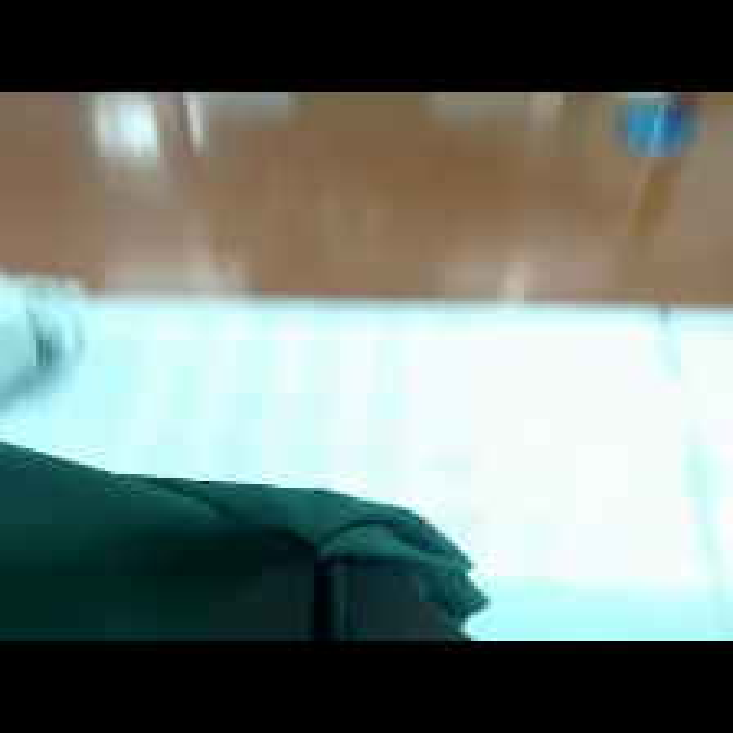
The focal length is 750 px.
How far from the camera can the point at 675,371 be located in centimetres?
83.3

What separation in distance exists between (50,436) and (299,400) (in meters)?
0.28

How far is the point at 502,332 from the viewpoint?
0.88 metres

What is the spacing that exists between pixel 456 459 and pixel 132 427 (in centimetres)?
35.5

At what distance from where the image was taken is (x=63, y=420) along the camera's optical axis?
83.9cm

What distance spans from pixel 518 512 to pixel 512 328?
0.796ft

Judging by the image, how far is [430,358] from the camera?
34.11 inches

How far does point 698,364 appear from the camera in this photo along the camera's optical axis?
0.83 meters

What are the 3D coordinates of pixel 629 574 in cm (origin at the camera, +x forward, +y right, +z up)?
(69.8, 28.9, -15.5)

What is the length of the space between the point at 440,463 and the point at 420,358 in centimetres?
14.1

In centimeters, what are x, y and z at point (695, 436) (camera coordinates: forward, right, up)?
(78.1, 39.2, -3.1)

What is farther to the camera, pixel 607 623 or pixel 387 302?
pixel 387 302

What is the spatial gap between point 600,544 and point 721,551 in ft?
0.35

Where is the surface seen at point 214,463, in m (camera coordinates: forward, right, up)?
(0.800, -0.111, -0.060)

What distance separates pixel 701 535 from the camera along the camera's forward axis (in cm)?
71.6

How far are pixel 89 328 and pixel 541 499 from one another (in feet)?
1.85

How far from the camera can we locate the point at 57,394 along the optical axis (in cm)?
86.1

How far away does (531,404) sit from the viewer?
0.82m

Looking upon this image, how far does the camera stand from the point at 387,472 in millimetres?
783
